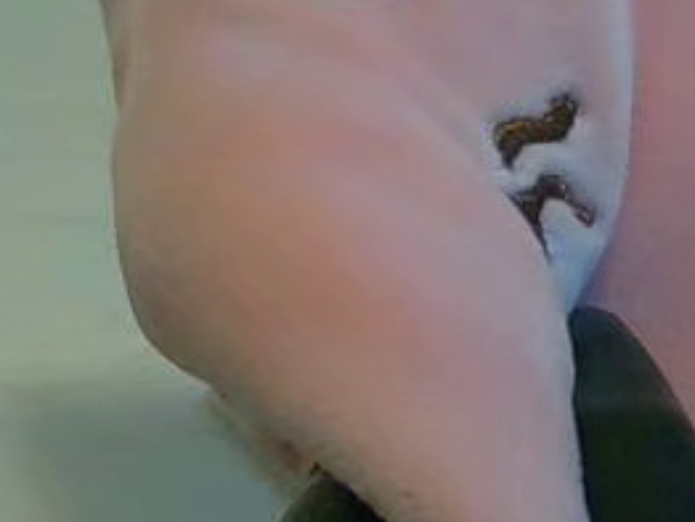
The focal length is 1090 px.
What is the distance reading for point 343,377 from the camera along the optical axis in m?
0.064

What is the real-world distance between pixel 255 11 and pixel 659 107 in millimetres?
45

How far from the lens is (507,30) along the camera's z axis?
97mm

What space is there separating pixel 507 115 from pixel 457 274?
0.028 metres

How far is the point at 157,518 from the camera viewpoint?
40.4 centimetres

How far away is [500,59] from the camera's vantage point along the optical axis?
0.094 m

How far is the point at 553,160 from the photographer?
0.316ft

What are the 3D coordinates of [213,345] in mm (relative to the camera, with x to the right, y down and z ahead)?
(-8, 6, 70)

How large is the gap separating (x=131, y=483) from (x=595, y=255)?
13.65 inches

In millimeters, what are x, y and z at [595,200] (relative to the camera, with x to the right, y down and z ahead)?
(23, -6, 99)

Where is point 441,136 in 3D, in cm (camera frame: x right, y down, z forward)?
(0.7, -0.9, 8.3)

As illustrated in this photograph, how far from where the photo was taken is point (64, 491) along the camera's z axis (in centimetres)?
41.0

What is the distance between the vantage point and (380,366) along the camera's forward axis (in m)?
0.064

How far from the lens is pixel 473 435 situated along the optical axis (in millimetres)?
62

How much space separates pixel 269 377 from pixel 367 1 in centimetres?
3.6

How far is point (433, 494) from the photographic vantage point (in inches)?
2.36
